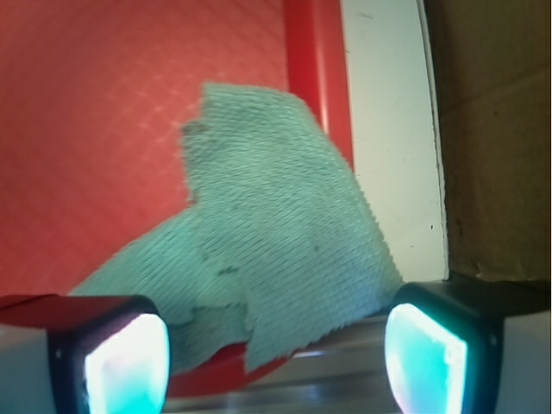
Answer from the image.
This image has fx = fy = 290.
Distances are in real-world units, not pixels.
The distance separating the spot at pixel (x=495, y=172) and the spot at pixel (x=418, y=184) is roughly 1.1 in.
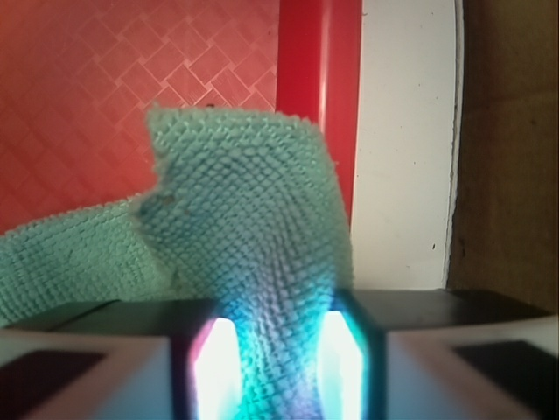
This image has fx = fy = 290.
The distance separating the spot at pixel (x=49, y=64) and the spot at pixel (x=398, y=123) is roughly 4.1 in.
